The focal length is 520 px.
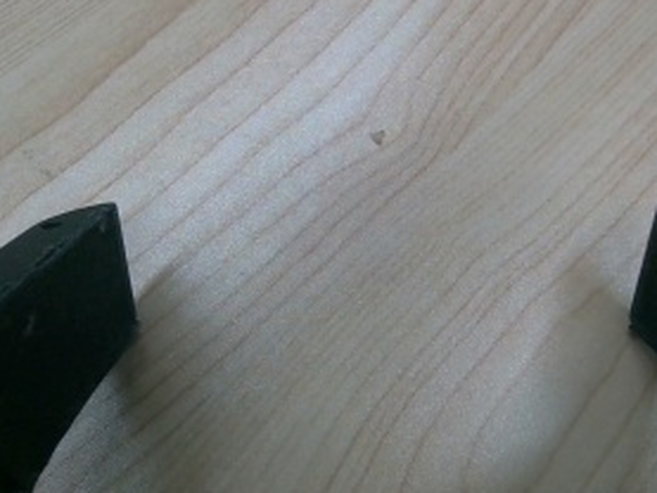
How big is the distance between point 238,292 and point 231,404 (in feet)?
0.067

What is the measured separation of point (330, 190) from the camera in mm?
107

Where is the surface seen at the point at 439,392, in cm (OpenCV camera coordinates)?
(2.0, 2.6, 9.3)

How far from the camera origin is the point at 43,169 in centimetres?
11.1

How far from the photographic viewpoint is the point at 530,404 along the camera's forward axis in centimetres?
9.1

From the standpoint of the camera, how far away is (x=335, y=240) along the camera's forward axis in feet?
0.339

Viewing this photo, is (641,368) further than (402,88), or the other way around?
(402,88)

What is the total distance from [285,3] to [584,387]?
108 millimetres

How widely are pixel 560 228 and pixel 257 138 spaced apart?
0.218ft

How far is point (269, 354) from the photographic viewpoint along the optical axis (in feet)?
0.315

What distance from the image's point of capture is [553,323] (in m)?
0.096

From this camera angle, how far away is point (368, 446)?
0.294ft

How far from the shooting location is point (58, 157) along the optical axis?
11.2cm

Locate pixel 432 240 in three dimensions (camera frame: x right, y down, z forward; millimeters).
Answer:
(21, -1, 103)

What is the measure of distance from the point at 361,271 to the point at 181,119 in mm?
53

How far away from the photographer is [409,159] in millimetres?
109

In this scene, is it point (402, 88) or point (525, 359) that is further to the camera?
point (402, 88)

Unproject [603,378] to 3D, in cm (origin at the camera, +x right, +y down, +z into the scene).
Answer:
(5.1, 2.4, 9.3)

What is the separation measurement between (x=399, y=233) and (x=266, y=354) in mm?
35

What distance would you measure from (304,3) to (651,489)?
0.408 ft

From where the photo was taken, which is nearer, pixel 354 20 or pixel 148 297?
pixel 148 297
